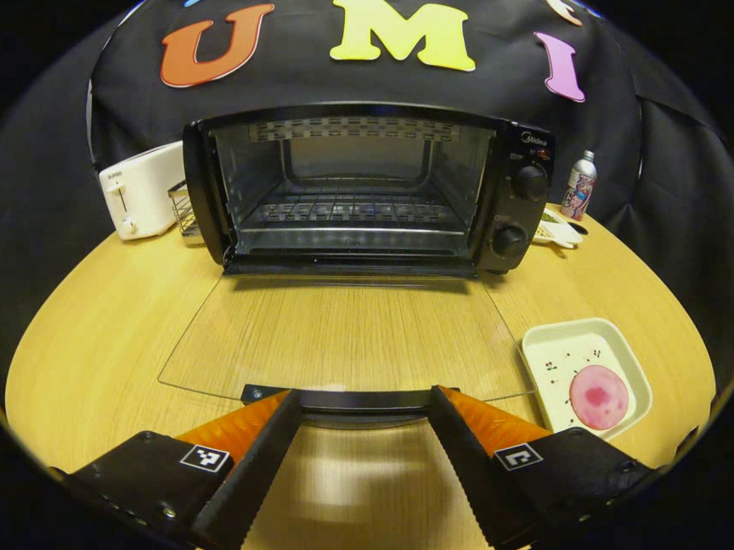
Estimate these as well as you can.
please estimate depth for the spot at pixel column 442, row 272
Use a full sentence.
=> The spot at pixel column 442, row 272 appears at a camera distance of 0.252 metres.
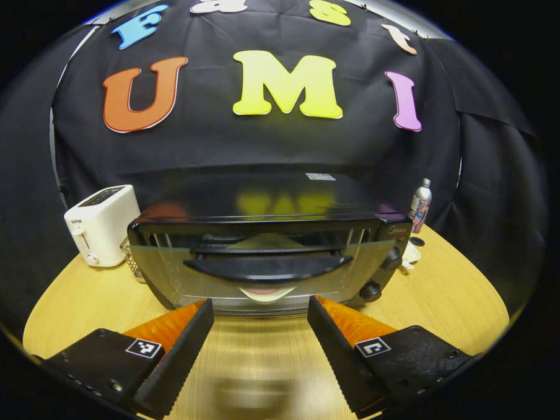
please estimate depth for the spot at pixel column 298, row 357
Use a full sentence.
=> The spot at pixel column 298, row 357 appears at a camera distance of 0.186 metres.
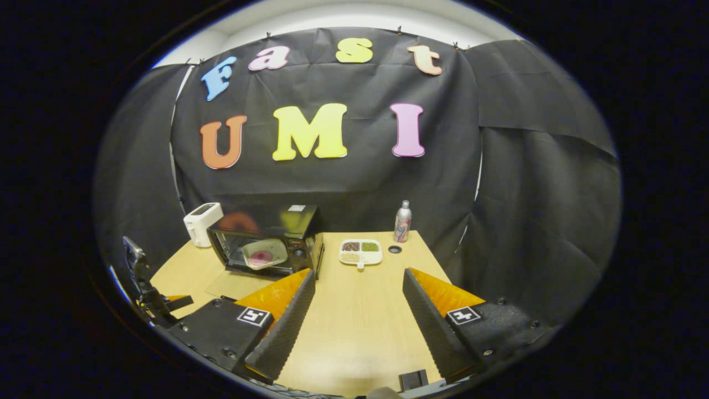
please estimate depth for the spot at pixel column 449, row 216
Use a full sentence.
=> The spot at pixel column 449, row 216 appears at a camera distance of 0.883 metres.
